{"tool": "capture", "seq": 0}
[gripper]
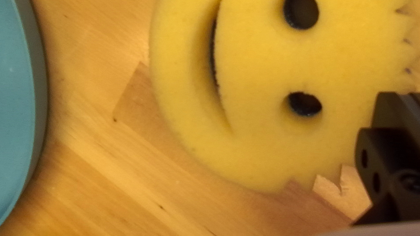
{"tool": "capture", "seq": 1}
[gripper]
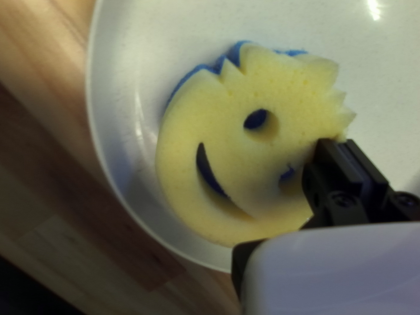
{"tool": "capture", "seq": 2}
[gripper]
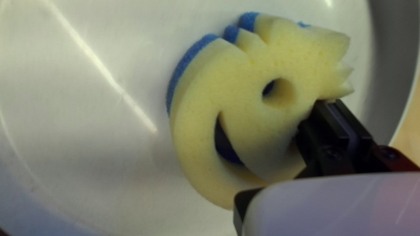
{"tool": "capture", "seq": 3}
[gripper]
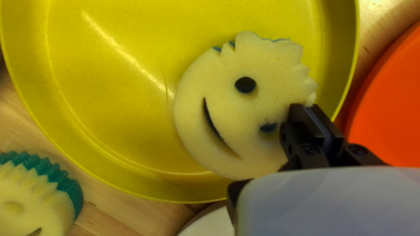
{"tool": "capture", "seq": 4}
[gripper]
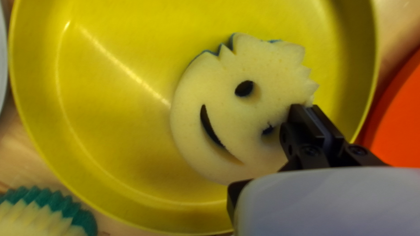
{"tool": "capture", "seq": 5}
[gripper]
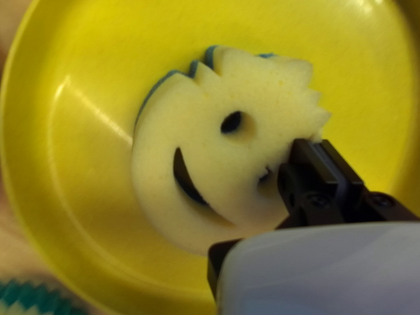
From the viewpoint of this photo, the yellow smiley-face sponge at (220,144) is one hundred fifty-five millimetres away.
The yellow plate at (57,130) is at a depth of one hundred sixty-seven millimetres.
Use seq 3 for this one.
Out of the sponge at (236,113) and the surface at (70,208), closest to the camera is the sponge at (236,113).
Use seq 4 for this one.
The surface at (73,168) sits one hundred eighty-nine millimetres from the camera.
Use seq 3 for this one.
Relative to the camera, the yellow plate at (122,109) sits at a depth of two hundred four millimetres.
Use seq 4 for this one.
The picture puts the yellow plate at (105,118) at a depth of one hundred eighty-seven millimetres.
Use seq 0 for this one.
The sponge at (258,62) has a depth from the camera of one hundred seventy-three millimetres.
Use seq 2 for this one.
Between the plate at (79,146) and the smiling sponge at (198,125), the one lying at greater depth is the plate.
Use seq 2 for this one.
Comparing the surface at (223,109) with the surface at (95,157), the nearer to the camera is the surface at (223,109).
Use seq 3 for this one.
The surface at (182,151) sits two hundred twenty millimetres from the camera.
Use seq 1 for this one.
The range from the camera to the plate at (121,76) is one hundred sixty millimetres.
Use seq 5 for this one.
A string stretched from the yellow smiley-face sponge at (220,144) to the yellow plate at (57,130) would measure ninety millimetres.
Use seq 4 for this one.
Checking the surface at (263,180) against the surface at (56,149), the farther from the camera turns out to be the surface at (56,149).
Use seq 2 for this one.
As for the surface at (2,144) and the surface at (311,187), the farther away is the surface at (2,144).
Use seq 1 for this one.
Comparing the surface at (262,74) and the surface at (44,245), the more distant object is the surface at (44,245).
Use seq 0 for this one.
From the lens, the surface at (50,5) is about two hundred forty-five millimetres away.
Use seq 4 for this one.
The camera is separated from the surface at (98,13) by one hundred fifty-nine millimetres.
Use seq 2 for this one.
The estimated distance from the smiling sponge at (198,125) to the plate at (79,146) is seventy-five millimetres.
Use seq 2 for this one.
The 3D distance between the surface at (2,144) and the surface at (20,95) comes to twenty-nine millimetres.
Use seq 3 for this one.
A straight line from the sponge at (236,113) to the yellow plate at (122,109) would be one hundred three millimetres long.
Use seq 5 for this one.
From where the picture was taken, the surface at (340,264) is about seventy-two millimetres away.
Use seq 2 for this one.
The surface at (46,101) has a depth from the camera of one hundred forty-seven millimetres.
